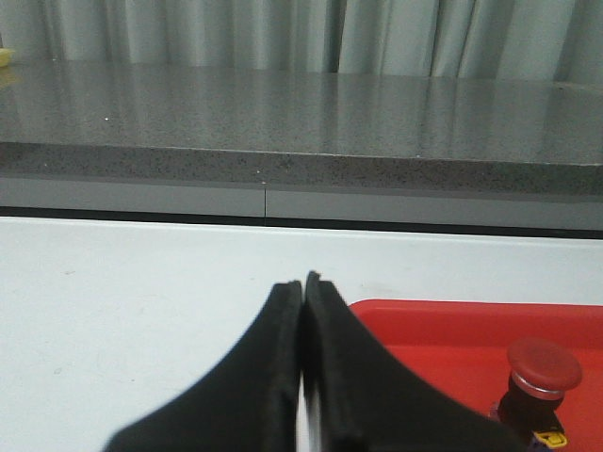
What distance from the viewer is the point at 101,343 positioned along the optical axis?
0.377 m

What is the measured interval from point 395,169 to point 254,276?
20.3 cm

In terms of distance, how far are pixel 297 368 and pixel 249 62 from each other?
3.443 feet

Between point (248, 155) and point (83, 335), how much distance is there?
0.824 feet

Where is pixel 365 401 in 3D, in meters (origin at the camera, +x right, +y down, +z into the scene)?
(0.009, 0.028, 0.067)

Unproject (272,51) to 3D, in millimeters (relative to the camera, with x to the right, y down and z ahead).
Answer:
(-67, -349, 1051)

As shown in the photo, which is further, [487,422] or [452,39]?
[452,39]

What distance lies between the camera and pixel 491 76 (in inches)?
43.30

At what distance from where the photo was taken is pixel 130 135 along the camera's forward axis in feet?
1.877

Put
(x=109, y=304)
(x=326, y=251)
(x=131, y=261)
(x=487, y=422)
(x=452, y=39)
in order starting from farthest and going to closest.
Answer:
(x=452, y=39) > (x=326, y=251) > (x=131, y=261) > (x=109, y=304) > (x=487, y=422)

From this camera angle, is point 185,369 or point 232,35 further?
point 232,35

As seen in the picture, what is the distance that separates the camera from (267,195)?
0.562 meters

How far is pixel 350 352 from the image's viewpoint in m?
0.083

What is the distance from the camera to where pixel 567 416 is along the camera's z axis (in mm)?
323

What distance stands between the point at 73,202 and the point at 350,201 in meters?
0.341

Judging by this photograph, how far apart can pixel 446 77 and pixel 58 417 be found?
0.982 meters

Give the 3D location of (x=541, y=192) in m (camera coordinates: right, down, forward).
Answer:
(0.278, -0.015, 0.541)

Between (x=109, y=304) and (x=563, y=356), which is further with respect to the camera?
(x=109, y=304)

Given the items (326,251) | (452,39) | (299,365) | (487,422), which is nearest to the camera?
(487,422)

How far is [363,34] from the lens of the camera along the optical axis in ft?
3.410

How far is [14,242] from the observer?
0.517 meters

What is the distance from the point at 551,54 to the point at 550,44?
21mm

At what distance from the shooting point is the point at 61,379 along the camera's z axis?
0.341m
